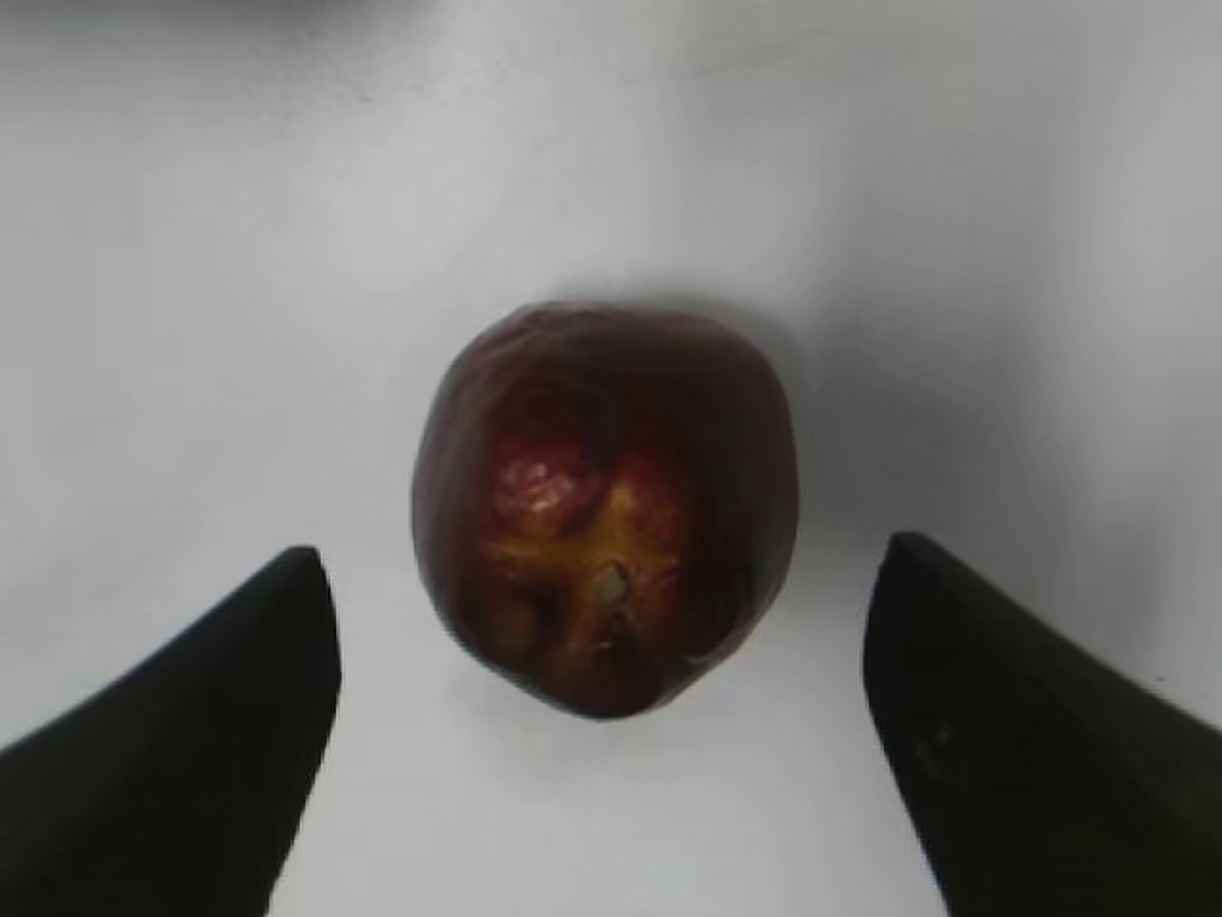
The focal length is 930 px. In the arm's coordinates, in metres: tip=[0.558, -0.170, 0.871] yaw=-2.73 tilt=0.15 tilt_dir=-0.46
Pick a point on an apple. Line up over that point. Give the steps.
Apple: at (604, 482)
Going straight down, the gripper lands at: (609, 599)
Offset right in the image ≈ -0.001 m
Offset up in the image ≈ 0.016 m
Image right, in the arm's axes = (cos(yaw), sin(yaw)) = (cos(-2.73), sin(-2.73)) = (-0.916, -0.400)
Image up, in the arm's axes = (-sin(yaw), cos(yaw)) = (0.400, -0.916)
Move = offset right · image right + offset up · image up = -0.001 · (-0.916, -0.400) + 0.016 · (0.400, -0.916) = (0.007, -0.014) m
Goal = tip + move = (0.558, -0.170) + (0.007, -0.014) = (0.565, -0.184) m
Distance to move = √(0.007² + (-0.014)²) = 0.016 m
Lined up to begin with (within 0.02 m)? 0.016 < 0.02, so yes
